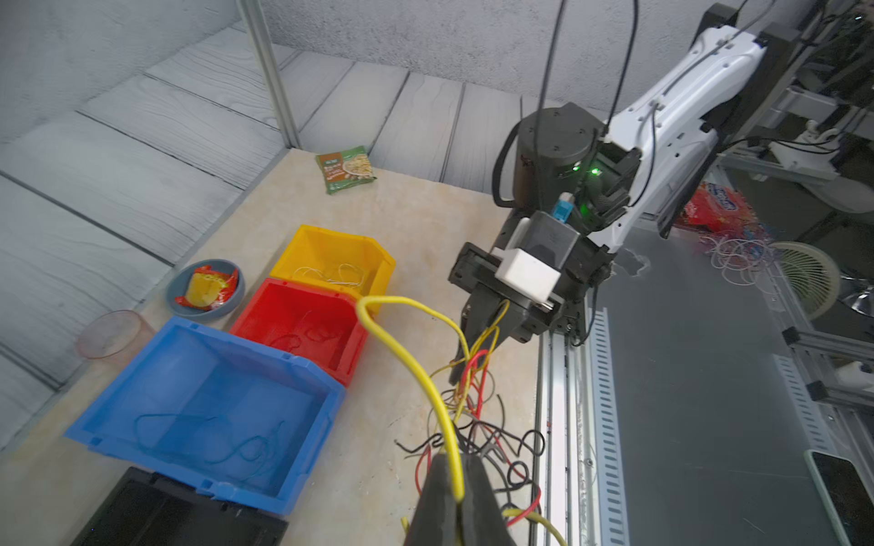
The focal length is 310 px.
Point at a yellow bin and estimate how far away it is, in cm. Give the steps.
Pixel: (341, 262)
Endpoints: (286, 248), (391, 275)
Size in the image = √((391 - 286)² + (275 - 248)²) = 108 px
Real size ≈ 19.3 cm
Depth = focal length × real size / size in the image = 310 × 19.3 / 108 = 55.4 cm
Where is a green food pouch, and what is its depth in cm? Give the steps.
Pixel: (347, 169)
Endpoints: (323, 175), (368, 161)
Size in the image = √((368 - 323)² + (175 - 161)²) = 47 px
Real size ≈ 11.7 cm
Depth = focal length × real size / size in the image = 310 × 11.7 / 47 = 77.2 cm
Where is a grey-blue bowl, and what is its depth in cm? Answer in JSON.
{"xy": [222, 266], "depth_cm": 53.6}
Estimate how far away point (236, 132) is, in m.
0.69
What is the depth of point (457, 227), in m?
0.71
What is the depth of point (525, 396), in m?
0.51
